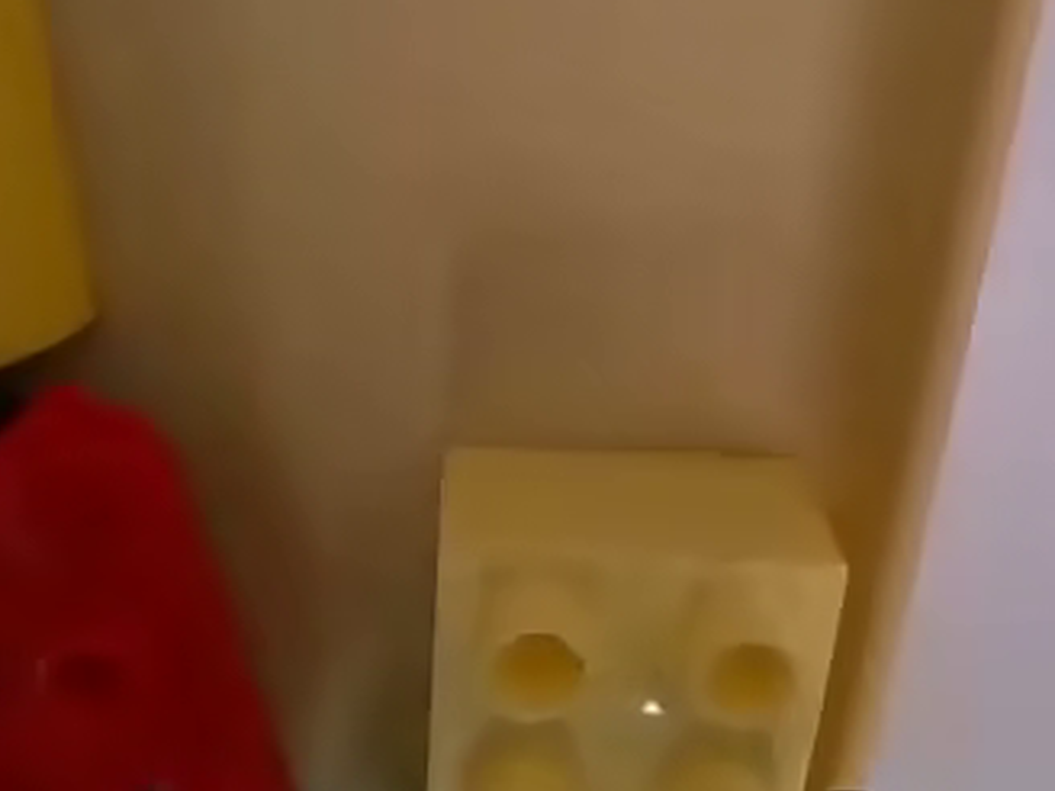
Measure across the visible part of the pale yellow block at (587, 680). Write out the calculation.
Real span: about 3.2 cm
Edge pixels: (436, 673), (821, 691)
Span in pixels = sqrt((821 - 436)^2 + (691 - 673)^2) = 385 px
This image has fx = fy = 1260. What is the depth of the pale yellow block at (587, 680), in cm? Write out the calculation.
Distance from the camera = focal length * real span / span in pixels = 1260 * 3.2 / 385 = 10.5 cm
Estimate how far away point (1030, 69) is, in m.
0.103
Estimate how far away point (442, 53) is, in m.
0.101
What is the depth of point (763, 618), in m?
0.102
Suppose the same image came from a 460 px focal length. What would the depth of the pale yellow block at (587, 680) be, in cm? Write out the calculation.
Distance from the camera = focal length * real span / span in pixels = 460 * 3.2 / 385 = 3.8 cm
